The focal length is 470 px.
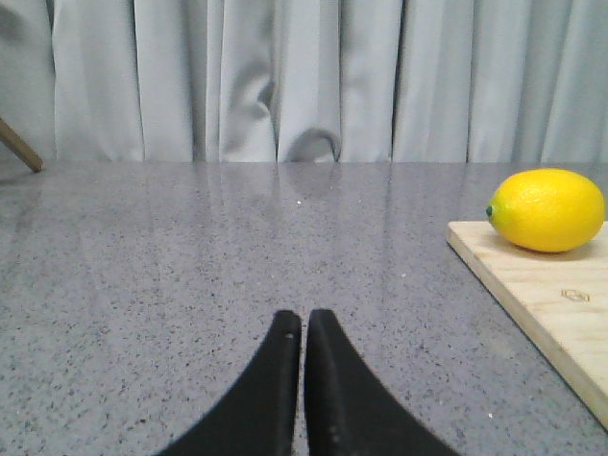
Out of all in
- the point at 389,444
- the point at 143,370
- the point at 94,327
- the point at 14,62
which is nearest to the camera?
the point at 389,444

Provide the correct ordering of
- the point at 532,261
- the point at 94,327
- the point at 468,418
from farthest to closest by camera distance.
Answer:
the point at 532,261
the point at 94,327
the point at 468,418

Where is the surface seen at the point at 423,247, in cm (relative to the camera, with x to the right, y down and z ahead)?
(10.9, 1.7, 43.3)

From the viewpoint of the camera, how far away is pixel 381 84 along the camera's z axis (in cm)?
69.2

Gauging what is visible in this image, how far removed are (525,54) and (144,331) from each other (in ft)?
2.149

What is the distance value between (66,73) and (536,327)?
2.165 feet

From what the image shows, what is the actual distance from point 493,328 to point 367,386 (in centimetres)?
25.8

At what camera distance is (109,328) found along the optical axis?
0.305m

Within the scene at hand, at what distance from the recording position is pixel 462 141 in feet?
2.419

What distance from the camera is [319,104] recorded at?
2.258 ft

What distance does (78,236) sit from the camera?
17.50 inches

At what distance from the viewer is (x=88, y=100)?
67.5 cm

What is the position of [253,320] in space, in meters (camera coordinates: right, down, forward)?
(-0.034, 0.061, 0.316)

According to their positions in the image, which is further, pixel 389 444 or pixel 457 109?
pixel 457 109

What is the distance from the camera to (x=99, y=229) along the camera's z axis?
1.519 feet

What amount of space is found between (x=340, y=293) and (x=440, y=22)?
48.1 centimetres

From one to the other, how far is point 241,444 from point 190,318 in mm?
263

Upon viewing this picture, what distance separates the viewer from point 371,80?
693mm

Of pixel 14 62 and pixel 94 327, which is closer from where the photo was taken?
pixel 94 327

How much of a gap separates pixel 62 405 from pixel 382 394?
8.66 inches

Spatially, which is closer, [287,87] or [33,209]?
[33,209]

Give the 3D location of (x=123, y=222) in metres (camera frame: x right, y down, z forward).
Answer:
(-0.183, -0.006, 0.483)

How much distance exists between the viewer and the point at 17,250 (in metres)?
0.415
